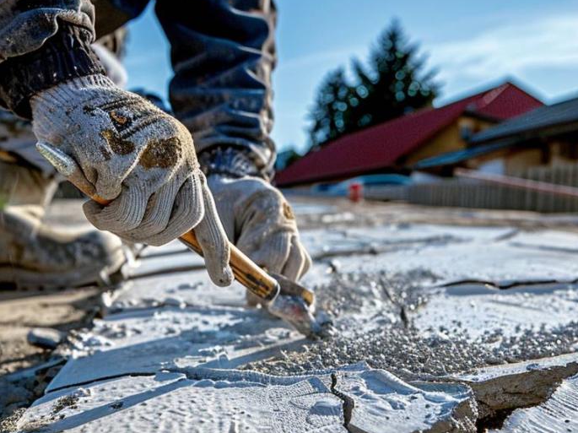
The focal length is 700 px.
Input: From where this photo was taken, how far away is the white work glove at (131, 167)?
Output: around 55.9 centimetres
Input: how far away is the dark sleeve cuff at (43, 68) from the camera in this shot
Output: around 59.2 centimetres
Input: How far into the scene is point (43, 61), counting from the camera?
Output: around 59.2 centimetres
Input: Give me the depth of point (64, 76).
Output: around 59.1 centimetres
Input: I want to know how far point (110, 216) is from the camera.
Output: around 57.9 centimetres
